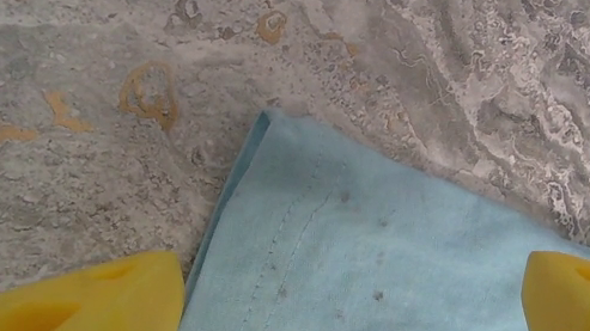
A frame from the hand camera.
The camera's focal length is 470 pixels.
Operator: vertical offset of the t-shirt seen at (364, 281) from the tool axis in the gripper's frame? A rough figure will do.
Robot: 27 mm down
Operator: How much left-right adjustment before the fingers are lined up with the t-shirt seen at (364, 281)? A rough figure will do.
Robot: 3 mm to the right
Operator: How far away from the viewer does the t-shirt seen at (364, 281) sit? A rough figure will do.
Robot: 127 mm
